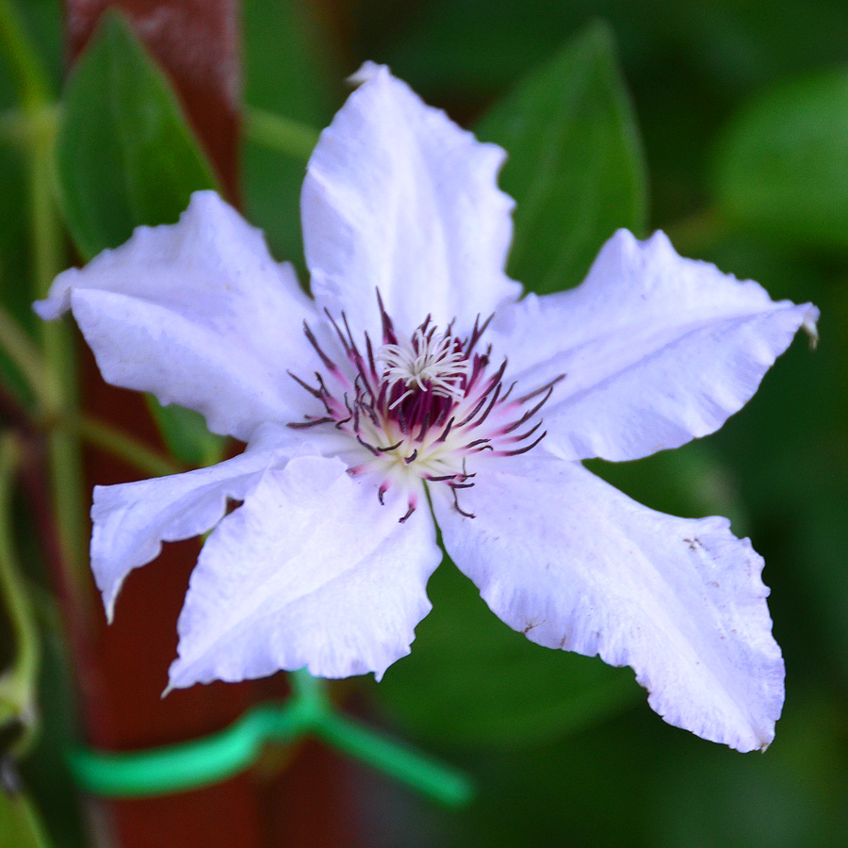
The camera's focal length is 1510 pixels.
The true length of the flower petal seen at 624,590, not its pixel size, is 6 cm.
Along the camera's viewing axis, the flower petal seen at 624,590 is 21 cm out.
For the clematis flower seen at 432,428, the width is 11 cm.
